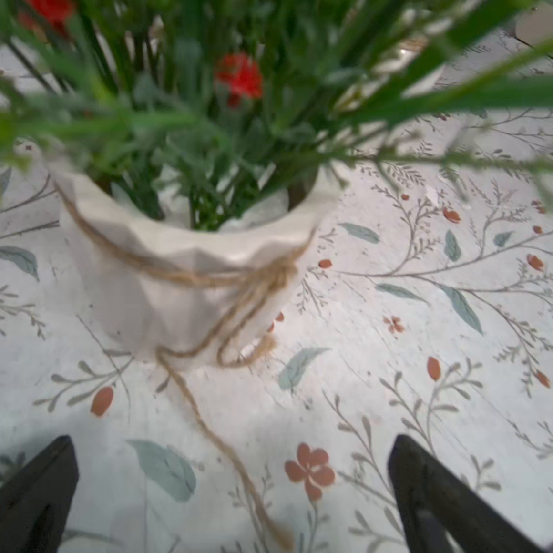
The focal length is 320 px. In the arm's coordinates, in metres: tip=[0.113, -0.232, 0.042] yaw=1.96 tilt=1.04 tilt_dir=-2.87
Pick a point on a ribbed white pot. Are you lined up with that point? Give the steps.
Ribbed white pot: at (150, 312)
Going straight down, the gripper lands at: (214, 457)
Gap right in the image ≈ -0.027 m
Gap up in the image ≈ 0.031 m
Image right, in the arm's axes = (cos(yaw), sin(yaw)) = (cos(1.96), sin(1.96)) = (-0.379, 0.925)
Image up, in the arm's axes = (-sin(yaw), cos(yaw)) = (-0.925, -0.379)
Move = gap right × image right + gap up × image up = -0.027 × (-0.379, 0.925) + 0.031 × (-0.925, -0.379) = (-0.018, -0.037) m
Goal = tip + move = (0.113, -0.232) + (-0.018, -0.037) = (0.095, -0.269) m
Length of the move = √((-0.018)² + (-0.037)²) = 0.041 m
Lined up (within 0.02 m)? 0.041 ≥ 0.02, so no
